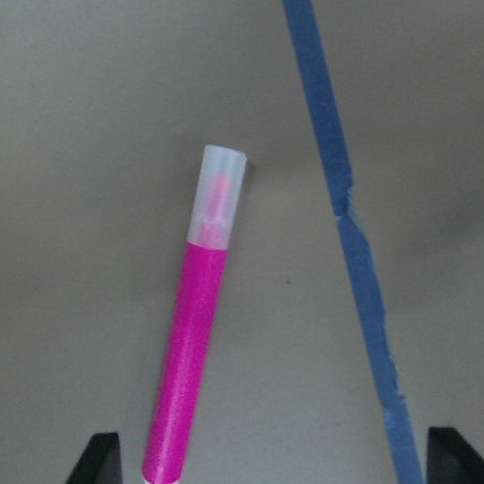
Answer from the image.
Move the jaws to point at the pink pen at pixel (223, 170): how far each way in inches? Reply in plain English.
0.6 inches to the left and 3.4 inches up in the tool frame.

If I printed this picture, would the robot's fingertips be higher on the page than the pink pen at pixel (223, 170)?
No.

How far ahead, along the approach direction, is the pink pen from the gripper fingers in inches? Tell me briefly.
0.9 inches.

